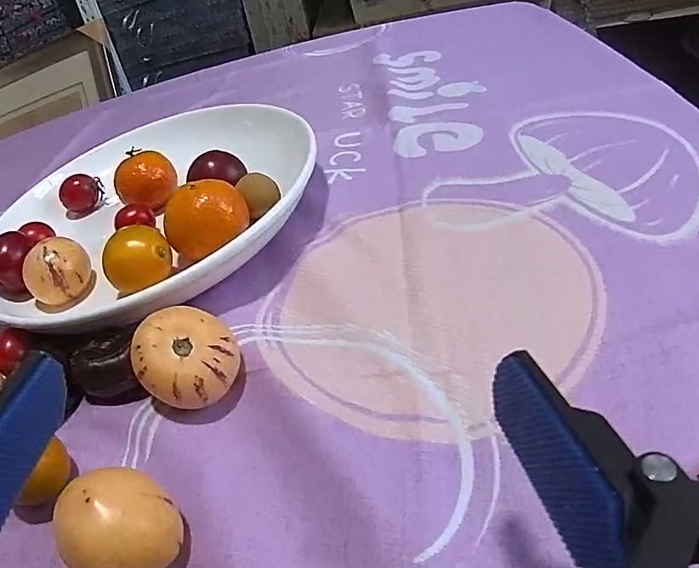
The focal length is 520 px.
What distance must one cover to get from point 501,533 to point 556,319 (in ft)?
0.330

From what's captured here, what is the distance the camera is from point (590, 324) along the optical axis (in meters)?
0.213

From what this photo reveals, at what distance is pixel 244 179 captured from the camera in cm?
30.5

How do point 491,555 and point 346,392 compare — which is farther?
point 346,392

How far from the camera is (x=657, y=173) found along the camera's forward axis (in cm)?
27.9

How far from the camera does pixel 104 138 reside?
22.10 inches

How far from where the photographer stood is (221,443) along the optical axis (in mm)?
207

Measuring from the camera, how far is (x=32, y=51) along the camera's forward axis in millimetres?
1217

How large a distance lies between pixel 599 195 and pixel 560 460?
0.762 ft

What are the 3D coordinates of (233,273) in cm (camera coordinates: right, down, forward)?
(-6.6, -0.6, 29.3)

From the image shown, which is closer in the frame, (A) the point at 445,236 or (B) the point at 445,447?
(B) the point at 445,447

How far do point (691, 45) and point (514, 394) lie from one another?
1.540 m

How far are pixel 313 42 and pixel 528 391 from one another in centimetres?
66.4

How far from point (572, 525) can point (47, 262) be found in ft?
0.963

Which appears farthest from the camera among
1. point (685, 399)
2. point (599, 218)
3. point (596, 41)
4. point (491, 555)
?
point (596, 41)

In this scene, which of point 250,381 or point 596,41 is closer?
point 250,381

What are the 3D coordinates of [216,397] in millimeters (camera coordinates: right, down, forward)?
(-55, 49, 213)

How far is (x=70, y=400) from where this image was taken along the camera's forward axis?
0.231 metres

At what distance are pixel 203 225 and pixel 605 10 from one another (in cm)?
132.5

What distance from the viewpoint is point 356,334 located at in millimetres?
240

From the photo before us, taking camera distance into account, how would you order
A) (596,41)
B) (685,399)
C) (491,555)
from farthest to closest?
(596,41), (685,399), (491,555)

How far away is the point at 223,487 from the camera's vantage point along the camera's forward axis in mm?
190

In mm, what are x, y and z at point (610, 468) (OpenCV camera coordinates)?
(44, 31, 75)
